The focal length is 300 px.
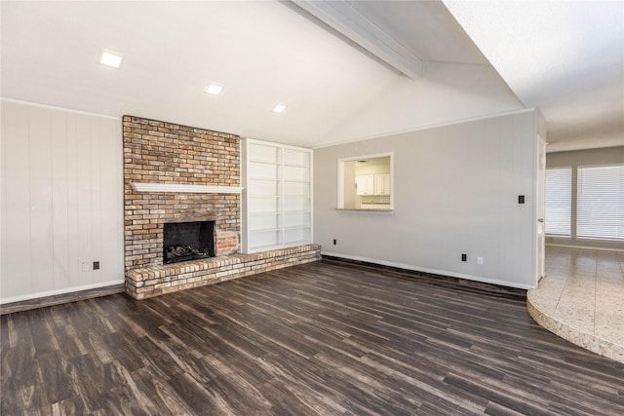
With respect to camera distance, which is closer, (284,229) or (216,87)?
(216,87)

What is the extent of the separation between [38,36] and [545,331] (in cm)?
571

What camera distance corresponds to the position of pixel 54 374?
2299mm

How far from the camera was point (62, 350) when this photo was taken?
2678 mm

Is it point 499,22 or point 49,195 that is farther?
point 49,195

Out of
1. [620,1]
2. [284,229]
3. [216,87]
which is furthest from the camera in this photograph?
[284,229]

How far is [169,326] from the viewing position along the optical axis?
10.3 feet

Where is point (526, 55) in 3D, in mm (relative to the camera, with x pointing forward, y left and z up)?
(2498, -1768, 1265)

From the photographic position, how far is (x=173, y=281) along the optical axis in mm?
4406

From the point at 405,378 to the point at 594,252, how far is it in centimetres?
668

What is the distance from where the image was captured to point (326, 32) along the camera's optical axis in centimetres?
376

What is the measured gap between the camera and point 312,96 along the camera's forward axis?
512 centimetres

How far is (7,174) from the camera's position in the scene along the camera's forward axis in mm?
3562

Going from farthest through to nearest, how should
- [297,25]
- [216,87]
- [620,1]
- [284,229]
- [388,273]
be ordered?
[284,229], [388,273], [216,87], [297,25], [620,1]

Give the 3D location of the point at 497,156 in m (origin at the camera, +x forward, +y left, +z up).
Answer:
(4.34, -2.67, 0.74)

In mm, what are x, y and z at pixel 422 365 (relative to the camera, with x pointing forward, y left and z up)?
(2367, -867, -1237)

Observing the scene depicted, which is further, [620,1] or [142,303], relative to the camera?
[142,303]

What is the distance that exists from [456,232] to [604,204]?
4.53 metres

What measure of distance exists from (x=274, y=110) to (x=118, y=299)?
3.67 metres

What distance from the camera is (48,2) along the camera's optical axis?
265 cm

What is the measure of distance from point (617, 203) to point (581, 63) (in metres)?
5.86

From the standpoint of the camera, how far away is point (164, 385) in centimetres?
214

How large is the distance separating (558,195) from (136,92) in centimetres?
885
